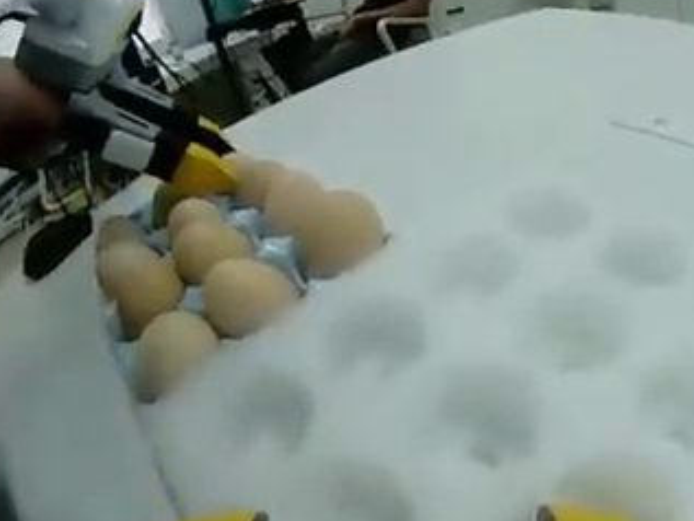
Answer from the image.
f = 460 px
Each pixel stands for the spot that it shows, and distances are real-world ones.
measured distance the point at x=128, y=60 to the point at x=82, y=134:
49 centimetres
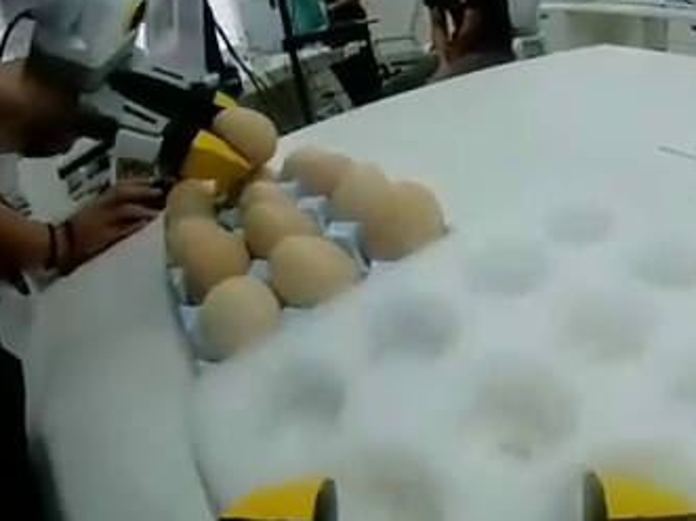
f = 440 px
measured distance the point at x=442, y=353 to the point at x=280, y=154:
45 centimetres
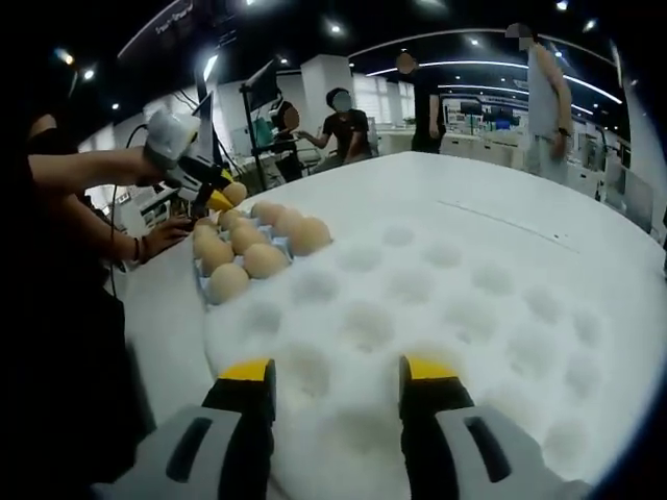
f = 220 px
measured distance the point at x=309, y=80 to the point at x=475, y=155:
355 centimetres
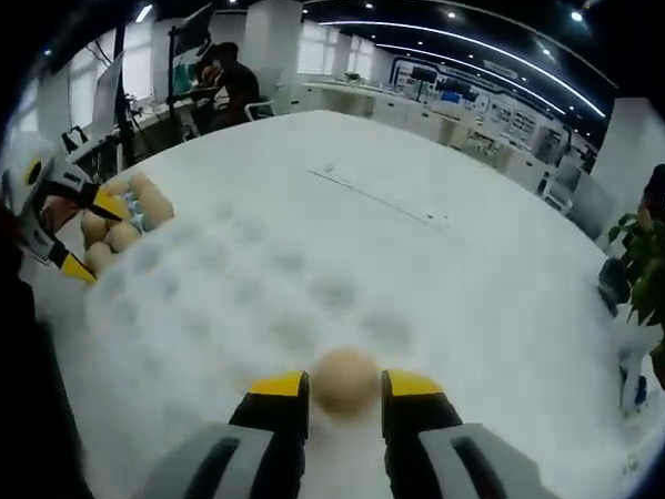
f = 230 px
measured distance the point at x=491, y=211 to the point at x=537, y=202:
40 centimetres
